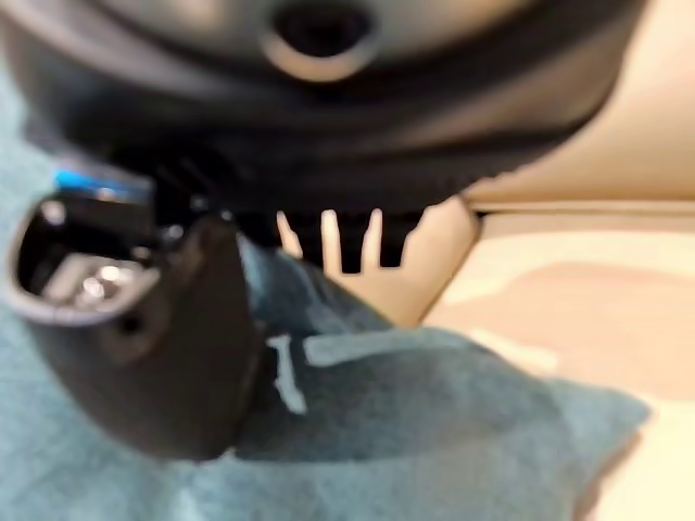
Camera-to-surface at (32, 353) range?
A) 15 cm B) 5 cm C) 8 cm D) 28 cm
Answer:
C
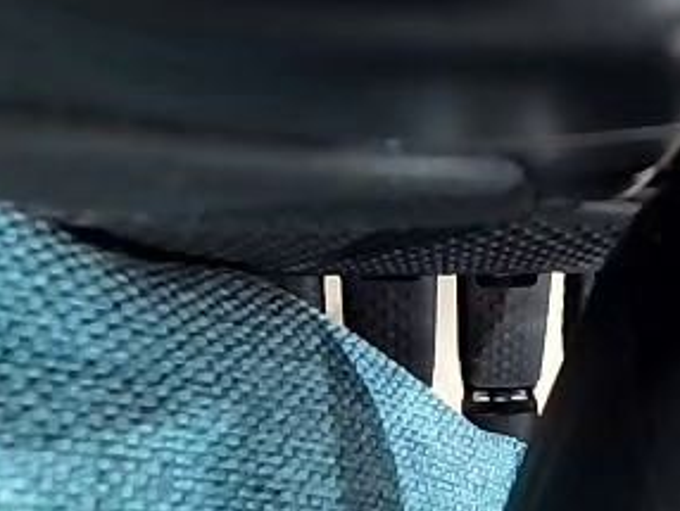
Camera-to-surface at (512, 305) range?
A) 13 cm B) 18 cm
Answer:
A
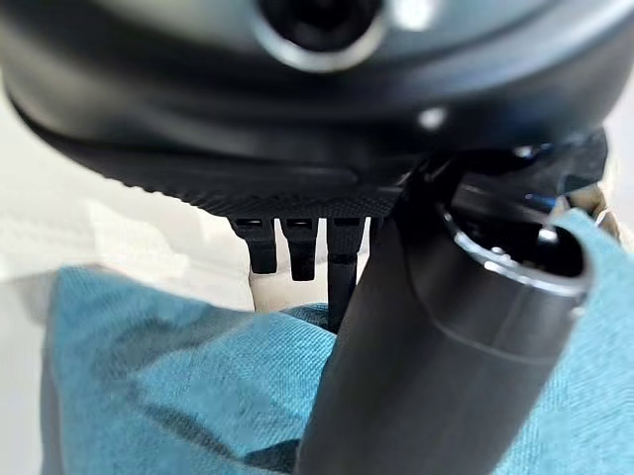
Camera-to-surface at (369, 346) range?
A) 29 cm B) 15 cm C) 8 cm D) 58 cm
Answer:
C
